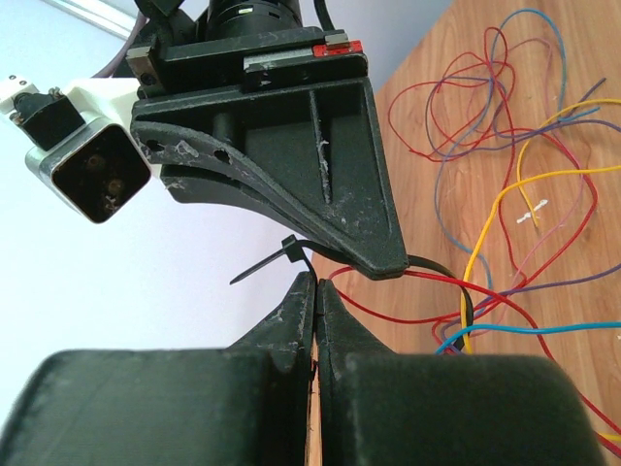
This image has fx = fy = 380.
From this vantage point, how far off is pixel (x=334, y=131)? The depth is 0.159 m.
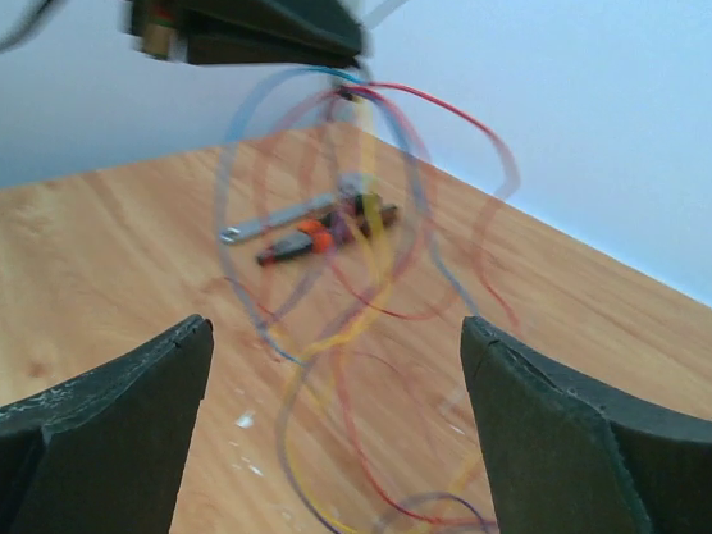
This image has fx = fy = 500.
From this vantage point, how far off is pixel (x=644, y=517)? The depth is 0.063 m.
